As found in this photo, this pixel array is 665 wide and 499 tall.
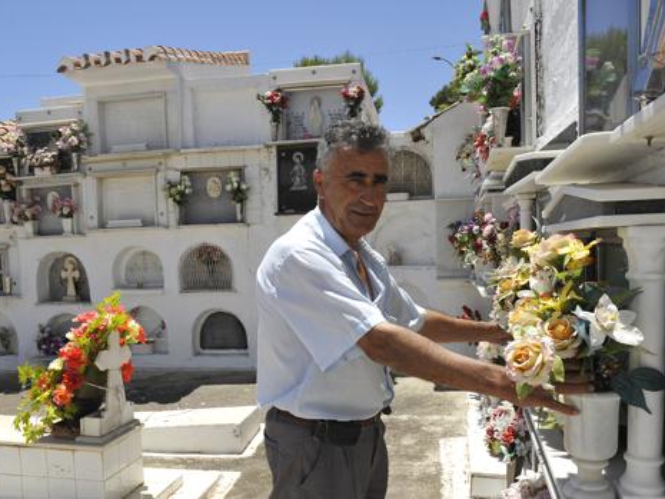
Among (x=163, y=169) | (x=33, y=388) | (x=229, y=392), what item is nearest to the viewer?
(x=33, y=388)

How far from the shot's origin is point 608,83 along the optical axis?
2.78m

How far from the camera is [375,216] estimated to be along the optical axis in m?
2.50

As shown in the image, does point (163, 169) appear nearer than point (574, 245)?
No

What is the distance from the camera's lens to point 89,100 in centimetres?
1448

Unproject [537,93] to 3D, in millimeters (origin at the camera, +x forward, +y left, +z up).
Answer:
(5387, -1891, 1450)

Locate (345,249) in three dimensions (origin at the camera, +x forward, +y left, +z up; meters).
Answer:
(2.49, -0.05, 0.00)

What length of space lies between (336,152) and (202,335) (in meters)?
12.9

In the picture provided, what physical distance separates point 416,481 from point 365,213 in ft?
16.4

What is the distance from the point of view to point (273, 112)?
13.4 meters

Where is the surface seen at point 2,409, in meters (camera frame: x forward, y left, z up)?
(11.39, 6.99, -3.39)

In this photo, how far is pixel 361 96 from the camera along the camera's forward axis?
13075 millimetres

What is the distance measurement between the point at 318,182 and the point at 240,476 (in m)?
5.36

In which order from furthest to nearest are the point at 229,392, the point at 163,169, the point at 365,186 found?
the point at 163,169 → the point at 229,392 → the point at 365,186

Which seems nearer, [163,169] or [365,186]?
[365,186]

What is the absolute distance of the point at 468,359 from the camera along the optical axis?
1.98 metres

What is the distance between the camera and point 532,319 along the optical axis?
214 cm

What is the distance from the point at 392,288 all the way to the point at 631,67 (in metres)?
1.38

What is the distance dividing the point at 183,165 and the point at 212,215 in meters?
1.47

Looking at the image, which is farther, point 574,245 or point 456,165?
point 456,165

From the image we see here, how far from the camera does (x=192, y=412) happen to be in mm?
8398

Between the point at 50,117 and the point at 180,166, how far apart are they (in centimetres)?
407

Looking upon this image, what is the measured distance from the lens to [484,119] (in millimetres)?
8513
